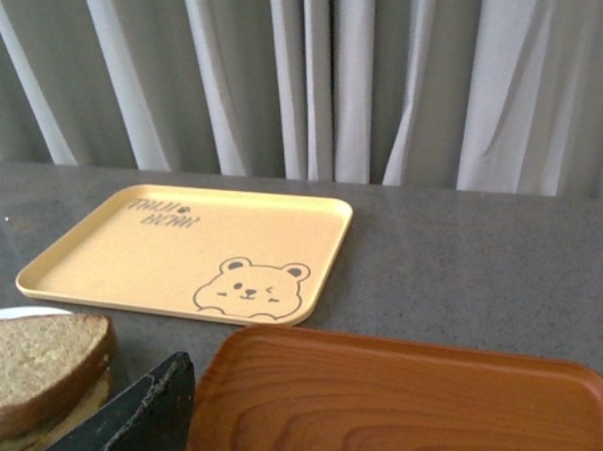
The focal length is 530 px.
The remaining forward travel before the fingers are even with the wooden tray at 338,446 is 7in.
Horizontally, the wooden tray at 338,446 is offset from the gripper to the left.
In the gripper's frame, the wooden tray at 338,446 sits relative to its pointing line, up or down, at 9in down.
